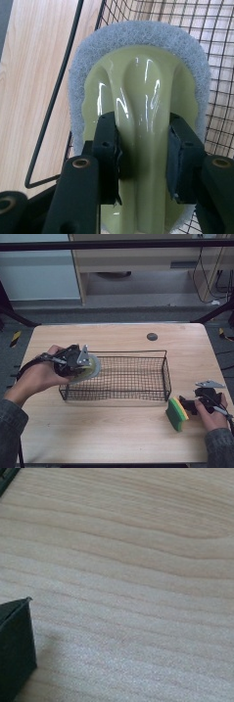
the point at (39,585) distance from viewpoint (mm): 113
the point at (56,688) vs the point at (144,550) farther: point at (144,550)
measured depth of the point at (123,649) (mm): 98
camera depth of the point at (98,560) (mm): 115
3D dist the point at (181,560) to the point at (39,585) (mm): 56
the point at (56,688) → the point at (144,550) length (mm): 60
